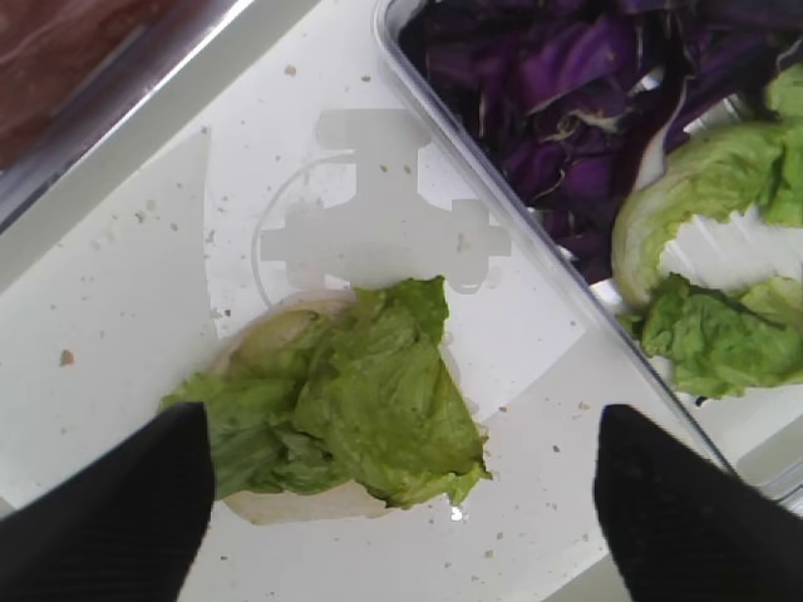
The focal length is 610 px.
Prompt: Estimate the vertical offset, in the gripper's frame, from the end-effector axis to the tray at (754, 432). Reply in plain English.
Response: It's 7.1 centimetres down in the gripper's frame.

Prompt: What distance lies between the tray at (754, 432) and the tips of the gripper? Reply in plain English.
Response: Around 18.9 centimetres to the tray at (754, 432).

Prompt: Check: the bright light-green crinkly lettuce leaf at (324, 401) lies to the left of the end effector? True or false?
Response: true

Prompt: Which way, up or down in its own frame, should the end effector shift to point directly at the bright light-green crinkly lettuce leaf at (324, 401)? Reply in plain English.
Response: It's down in the gripper's frame.

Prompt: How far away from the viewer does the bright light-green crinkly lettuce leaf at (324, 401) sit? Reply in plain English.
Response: I'd say 19.3 centimetres.

